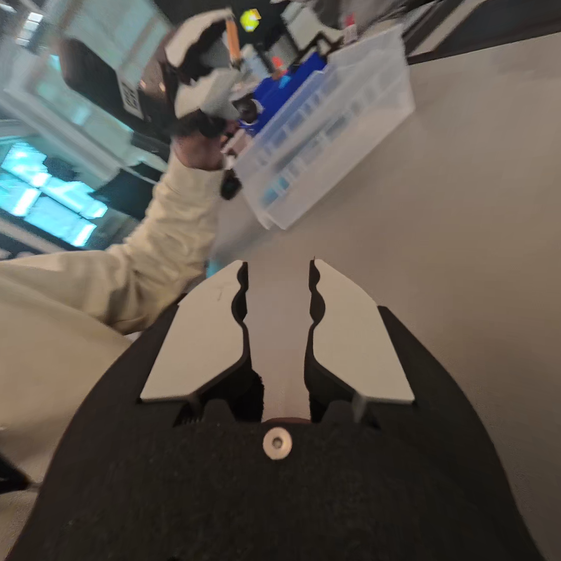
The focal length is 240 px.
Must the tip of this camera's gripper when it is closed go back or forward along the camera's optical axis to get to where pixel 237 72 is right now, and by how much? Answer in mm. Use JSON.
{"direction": "forward", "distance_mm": 90}

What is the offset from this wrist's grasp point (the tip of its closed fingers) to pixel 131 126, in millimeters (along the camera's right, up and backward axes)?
(-191, 188, -159)

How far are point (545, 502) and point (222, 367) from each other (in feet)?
0.55

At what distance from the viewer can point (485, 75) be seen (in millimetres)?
292

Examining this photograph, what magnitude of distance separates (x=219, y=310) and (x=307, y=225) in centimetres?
31.5

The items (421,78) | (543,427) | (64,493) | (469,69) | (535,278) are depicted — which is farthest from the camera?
(421,78)

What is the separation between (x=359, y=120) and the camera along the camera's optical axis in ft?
1.12

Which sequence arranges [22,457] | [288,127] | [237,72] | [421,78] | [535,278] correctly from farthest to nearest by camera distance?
[288,127]
[421,78]
[22,457]
[237,72]
[535,278]

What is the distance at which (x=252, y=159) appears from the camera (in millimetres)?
518

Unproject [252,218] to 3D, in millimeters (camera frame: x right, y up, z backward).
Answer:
(-68, 146, -560)

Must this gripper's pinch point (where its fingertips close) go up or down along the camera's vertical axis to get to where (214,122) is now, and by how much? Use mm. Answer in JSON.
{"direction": "up", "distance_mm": 184}

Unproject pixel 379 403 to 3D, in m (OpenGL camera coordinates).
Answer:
(0.026, -0.032, -0.061)

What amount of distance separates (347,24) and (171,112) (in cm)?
98.9

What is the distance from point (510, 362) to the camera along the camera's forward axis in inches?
5.68

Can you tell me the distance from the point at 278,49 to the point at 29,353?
4170mm

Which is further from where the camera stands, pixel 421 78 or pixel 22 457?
pixel 421 78

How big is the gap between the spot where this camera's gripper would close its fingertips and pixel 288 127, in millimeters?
473

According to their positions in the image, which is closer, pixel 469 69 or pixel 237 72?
pixel 237 72

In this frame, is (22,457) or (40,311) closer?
(22,457)

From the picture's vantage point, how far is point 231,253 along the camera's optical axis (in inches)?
20.84

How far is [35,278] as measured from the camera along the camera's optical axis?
0.36 m

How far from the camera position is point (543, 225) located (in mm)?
170

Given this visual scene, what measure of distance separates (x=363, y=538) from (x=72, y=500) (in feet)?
0.17

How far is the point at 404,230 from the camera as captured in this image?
9.77 inches

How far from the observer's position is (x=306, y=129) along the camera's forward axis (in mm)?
327

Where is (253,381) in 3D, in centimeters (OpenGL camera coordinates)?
(-3.1, -11.5, -26.8)

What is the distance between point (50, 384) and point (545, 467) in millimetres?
472
